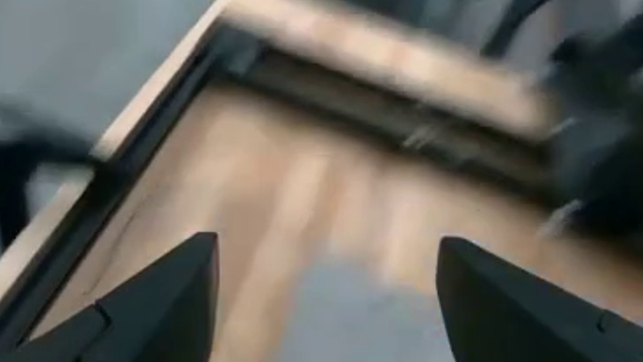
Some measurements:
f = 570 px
The estimated depth of point column 95, row 2 from the camera is 76.6 in.
Taking depth into account, point column 382, row 178 and point column 44, row 294 are 10.4 in apart.
Between point column 534, row 34 and point column 382, row 178, the one more in the foreground is point column 382, row 178.
